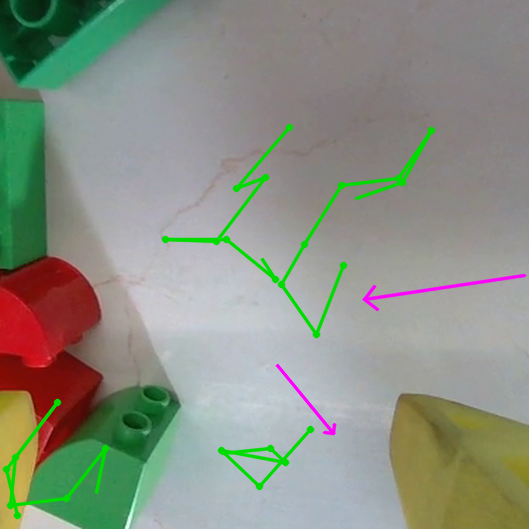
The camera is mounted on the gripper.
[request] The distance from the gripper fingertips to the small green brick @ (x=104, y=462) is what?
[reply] Roughly 0.065 metres.
